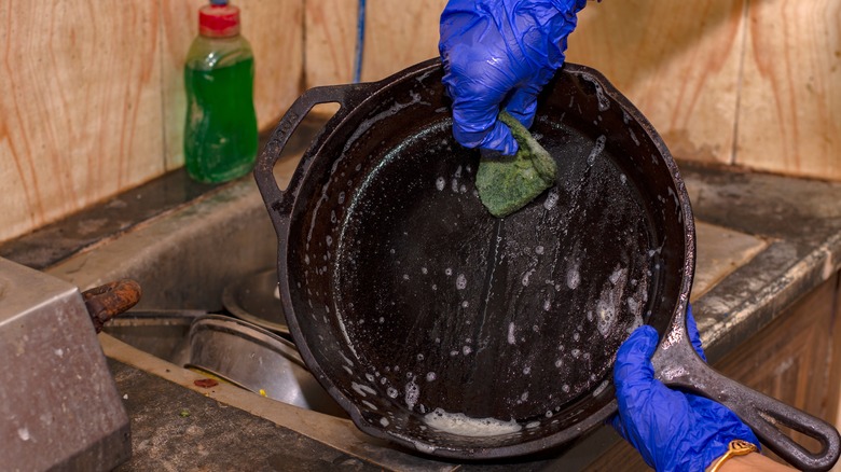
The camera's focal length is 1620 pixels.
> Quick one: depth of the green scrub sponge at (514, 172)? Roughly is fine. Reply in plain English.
It's 1.3 m away.
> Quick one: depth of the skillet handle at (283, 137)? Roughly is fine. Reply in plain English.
It's 1.2 m away.
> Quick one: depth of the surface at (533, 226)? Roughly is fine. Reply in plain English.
It's 1.3 m away.
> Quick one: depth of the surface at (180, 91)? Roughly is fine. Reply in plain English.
It's 1.6 m away.
